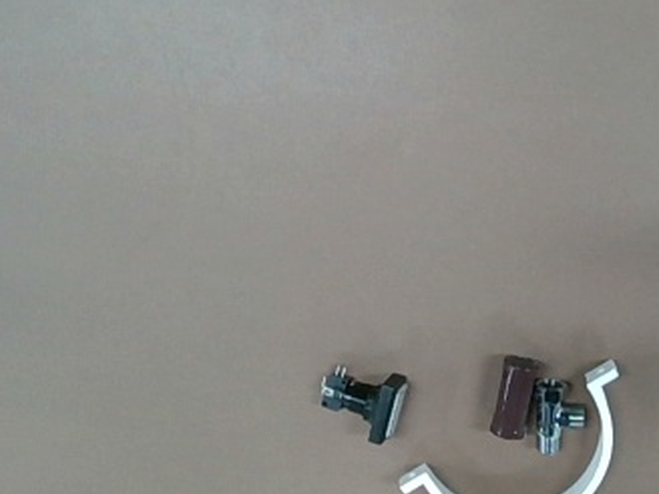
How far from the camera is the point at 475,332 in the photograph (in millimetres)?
613

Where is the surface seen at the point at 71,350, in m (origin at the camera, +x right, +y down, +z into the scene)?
(-0.209, 0.086, 0.680)

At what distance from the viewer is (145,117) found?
63.5cm

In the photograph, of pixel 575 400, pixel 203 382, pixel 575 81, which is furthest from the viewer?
pixel 203 382

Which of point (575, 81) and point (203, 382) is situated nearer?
point (575, 81)

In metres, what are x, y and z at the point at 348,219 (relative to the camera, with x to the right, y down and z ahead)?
(0.016, -0.021, 0.618)

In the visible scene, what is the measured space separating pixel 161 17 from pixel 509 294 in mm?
341

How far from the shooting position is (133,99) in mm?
635

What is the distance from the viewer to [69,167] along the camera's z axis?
25.73 inches

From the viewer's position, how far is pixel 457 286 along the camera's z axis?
0.610m

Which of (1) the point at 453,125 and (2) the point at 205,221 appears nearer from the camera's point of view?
(1) the point at 453,125

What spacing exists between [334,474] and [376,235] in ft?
0.675

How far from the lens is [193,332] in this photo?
657 millimetres

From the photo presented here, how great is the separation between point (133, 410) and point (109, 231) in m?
0.151

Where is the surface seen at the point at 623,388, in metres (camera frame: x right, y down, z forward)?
(0.236, 0.114, 0.597)

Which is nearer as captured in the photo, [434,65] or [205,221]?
[434,65]

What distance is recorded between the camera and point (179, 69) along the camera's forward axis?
2.047 feet

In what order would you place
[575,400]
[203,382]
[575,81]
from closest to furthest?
[575,81]
[575,400]
[203,382]

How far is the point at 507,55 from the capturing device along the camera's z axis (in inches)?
22.62

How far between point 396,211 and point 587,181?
150 millimetres

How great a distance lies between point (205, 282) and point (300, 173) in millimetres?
118

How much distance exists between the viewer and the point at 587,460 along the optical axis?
611 mm

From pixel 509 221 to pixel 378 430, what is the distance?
0.635 feet
